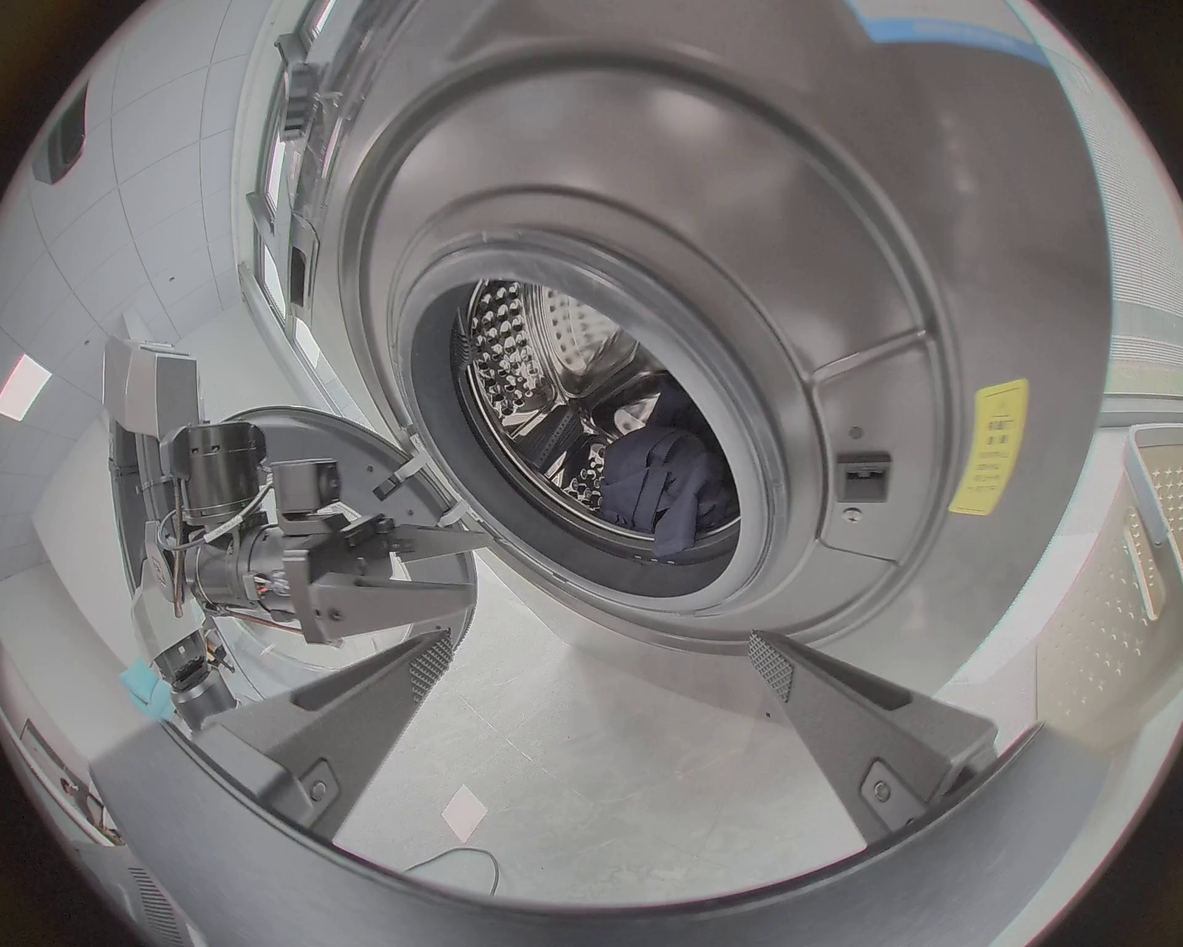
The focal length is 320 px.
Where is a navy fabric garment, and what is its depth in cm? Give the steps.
Position in the image: (663, 484)
Endpoints: (633, 530), (698, 437)
Size in the image = √((698 − 633)² + (530 − 437)²) = 113 px
Real size ≈ 13.1 cm
Distance = focal length × real size ÷ size in the image = 320 × 13.1 ÷ 113 = 37.1 cm
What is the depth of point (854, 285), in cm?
6.8
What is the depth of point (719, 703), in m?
0.406
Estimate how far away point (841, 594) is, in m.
0.145
